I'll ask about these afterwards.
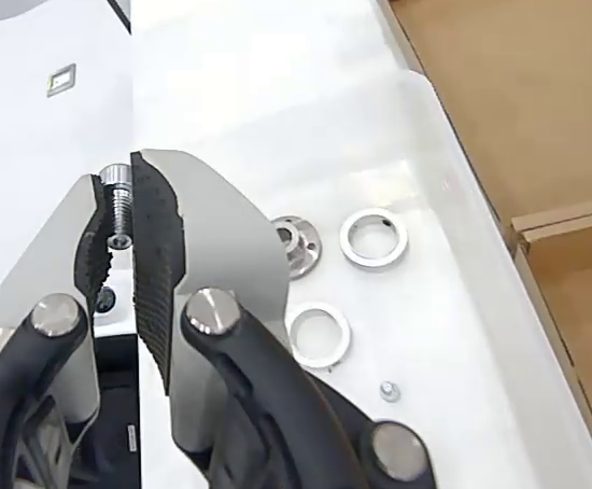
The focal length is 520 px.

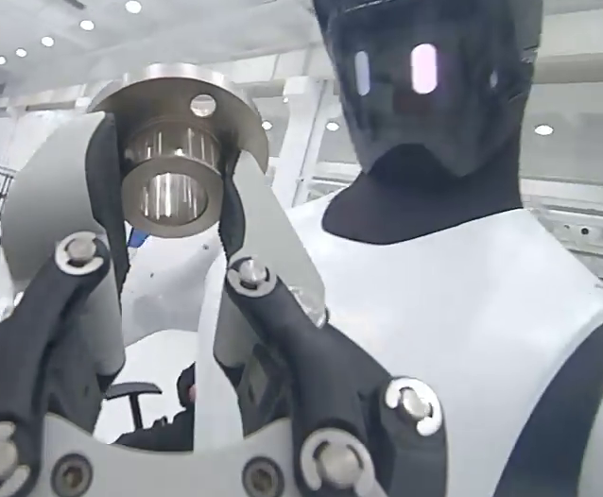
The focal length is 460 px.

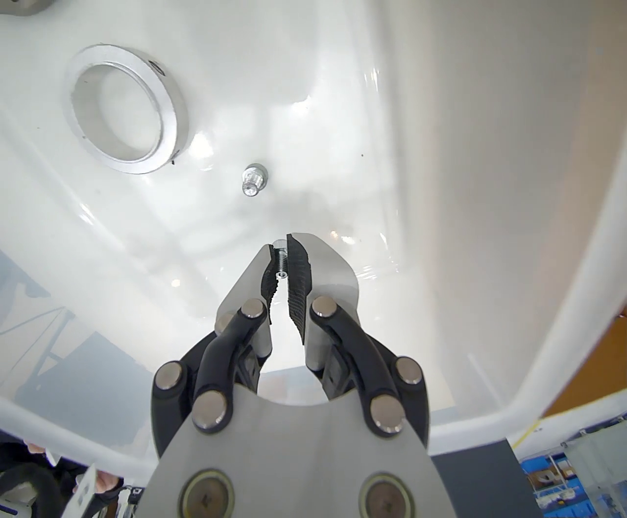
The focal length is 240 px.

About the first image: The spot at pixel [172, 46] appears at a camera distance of 612 mm.
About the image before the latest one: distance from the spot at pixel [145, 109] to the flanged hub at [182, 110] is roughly 11 mm
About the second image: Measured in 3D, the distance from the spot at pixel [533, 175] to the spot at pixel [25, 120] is 7874 mm.
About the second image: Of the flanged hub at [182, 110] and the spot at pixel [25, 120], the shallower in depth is the flanged hub at [182, 110].
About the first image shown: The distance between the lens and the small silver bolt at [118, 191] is 119 mm.
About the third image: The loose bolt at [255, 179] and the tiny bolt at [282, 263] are 44 mm apart.
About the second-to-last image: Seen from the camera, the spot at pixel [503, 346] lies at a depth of 319 mm.
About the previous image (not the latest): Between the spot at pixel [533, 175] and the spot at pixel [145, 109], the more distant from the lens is the spot at pixel [533, 175].
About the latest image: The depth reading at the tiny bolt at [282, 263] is 124 mm.
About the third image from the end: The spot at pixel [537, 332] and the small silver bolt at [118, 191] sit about 279 mm from each other.
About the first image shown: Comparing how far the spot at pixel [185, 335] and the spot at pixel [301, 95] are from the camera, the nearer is the spot at pixel [185, 335].
